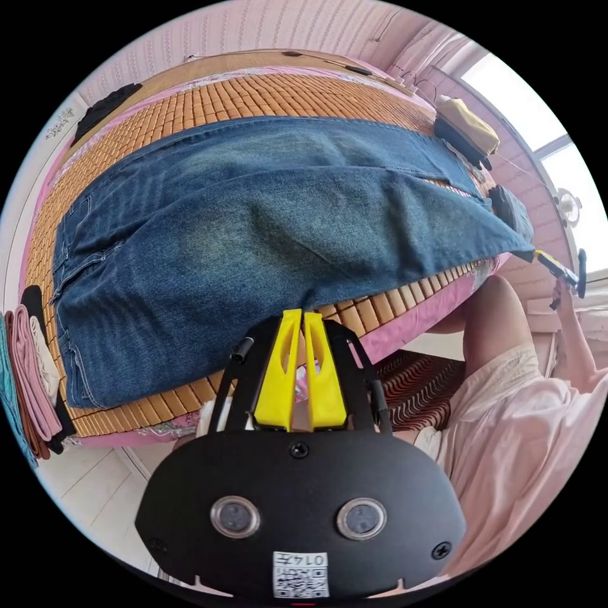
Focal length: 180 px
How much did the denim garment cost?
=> The photo doesn't show a price, so I can't tell.
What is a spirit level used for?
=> It is used to check whether a surface is perfectly horizontal or vertical.
Looking at this photo, is the spot at pixel (354, 389) or the point seen at (253, 234) farther from where the picture was taken?
=> The point seen at (253, 234).
How much more distant from the viewpoint is the spot at pixel (434, 384) than the spot at pixel (350, 461) (centimetres)?
=> 25.8 centimeters.
Let me know whether the spot at pixel (382, 194) is farther from the camera than 30 centimeters.
=> No.
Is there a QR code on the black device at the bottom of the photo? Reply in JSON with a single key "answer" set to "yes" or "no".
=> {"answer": "yes"}
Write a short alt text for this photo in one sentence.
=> A fisheye view of denim trousers spread out on a mat of small tan tiles, with a gripper in front and a person at the right.
The spot at pixel (351, 391) vs the spot at pixel (219, 170): is the first one farther from the camera?
=> No.
